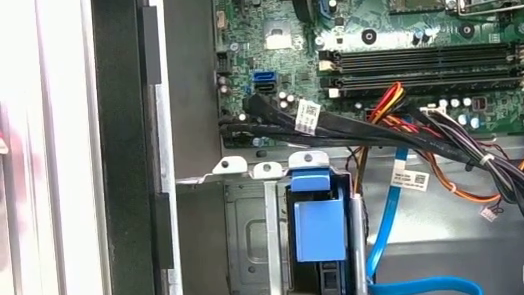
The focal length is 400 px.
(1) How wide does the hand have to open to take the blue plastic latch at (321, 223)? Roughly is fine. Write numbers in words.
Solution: two centimetres
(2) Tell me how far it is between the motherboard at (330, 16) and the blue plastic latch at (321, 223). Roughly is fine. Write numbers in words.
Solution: twenty centimetres
